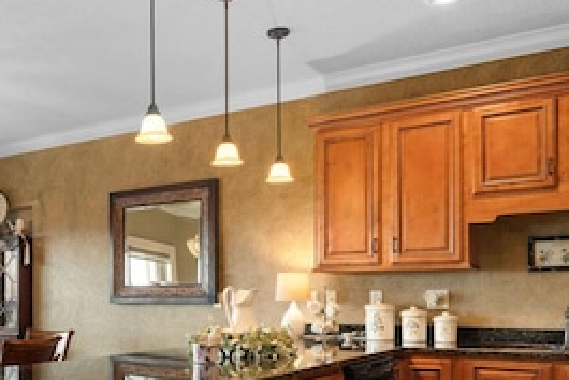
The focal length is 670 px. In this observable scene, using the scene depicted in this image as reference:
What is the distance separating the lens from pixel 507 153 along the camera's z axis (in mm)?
4289

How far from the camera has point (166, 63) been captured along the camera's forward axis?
15.4ft

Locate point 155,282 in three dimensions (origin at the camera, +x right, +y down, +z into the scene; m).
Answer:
(-1.10, 0.79, 5.63)

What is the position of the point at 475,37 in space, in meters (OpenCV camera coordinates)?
(1.11, -0.89, 4.65)

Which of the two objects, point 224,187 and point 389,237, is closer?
point 389,237

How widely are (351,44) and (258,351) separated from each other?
7.99 feet

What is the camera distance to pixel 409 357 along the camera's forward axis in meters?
4.04

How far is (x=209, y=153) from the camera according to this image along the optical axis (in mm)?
5606

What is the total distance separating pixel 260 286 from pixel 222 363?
243 centimetres

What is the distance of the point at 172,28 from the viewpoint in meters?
4.12

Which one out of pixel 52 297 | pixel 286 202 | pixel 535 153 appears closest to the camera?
pixel 535 153

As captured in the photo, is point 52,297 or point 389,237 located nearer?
point 389,237

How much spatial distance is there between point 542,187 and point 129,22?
8.22 ft

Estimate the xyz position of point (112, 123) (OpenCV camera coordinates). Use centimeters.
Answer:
(-155, -60, 600)

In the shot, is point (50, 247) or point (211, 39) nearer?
point (211, 39)

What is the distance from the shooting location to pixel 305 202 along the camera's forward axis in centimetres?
513

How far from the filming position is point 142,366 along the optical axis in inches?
105

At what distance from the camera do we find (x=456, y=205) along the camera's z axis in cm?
436

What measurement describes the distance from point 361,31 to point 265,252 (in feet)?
5.65

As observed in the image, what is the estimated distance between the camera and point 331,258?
464 centimetres

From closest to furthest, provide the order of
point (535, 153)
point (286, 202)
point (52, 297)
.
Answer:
1. point (535, 153)
2. point (286, 202)
3. point (52, 297)

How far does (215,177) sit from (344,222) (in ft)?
4.38

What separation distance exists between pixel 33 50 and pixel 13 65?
328 mm
